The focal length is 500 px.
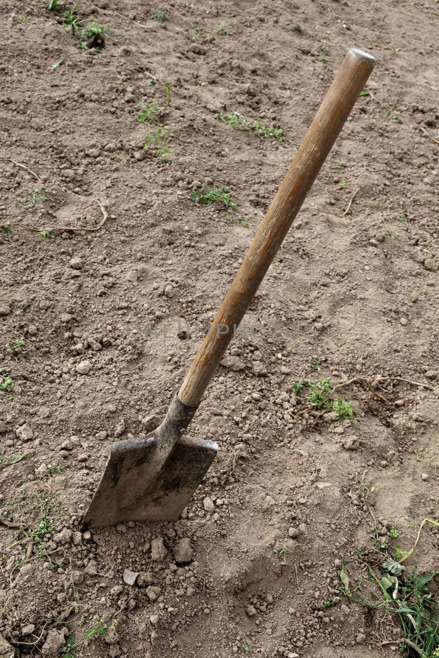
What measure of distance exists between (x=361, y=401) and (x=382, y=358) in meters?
0.34

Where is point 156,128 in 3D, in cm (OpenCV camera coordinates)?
(-48, -153, 382)

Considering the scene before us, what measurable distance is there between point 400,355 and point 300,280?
2.50 ft

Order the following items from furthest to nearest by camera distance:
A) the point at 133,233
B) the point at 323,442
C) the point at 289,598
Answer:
the point at 133,233 > the point at 323,442 > the point at 289,598

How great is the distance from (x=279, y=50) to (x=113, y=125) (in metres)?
2.27

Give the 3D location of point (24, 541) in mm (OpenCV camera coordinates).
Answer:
(-744, 810, 1909)

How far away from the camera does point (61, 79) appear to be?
3.93m

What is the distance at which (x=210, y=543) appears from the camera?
2.08 meters

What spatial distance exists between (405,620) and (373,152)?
3.54m

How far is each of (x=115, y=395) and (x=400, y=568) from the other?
147 centimetres

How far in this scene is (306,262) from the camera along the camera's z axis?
3309 mm

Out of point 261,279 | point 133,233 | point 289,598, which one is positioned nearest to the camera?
point 261,279

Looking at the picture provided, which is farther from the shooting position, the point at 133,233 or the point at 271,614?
the point at 133,233

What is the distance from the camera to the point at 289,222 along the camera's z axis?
1.64m

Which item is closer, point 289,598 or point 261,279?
point 261,279

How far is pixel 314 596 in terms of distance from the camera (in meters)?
2.02

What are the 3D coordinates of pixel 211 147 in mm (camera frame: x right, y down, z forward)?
(-63, -1399, 3855)

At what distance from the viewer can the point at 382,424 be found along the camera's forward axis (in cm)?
261

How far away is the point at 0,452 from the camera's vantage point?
212 centimetres

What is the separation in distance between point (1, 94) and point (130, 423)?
279 centimetres

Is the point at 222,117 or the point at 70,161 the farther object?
the point at 222,117

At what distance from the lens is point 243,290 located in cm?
169

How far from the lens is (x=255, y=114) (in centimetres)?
430
